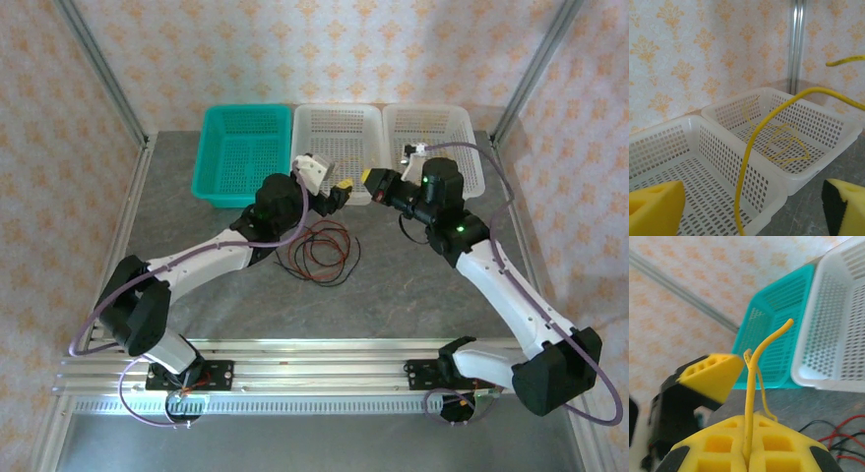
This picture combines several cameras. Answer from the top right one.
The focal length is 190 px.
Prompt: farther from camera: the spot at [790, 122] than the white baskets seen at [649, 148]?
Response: yes

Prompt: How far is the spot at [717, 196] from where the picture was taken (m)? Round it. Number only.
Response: 0.41

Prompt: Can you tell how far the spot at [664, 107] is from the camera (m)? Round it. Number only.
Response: 0.48

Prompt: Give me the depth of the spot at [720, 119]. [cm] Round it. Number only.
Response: 58

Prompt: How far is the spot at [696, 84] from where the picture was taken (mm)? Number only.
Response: 515

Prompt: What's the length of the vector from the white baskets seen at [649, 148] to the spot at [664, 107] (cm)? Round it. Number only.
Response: 11

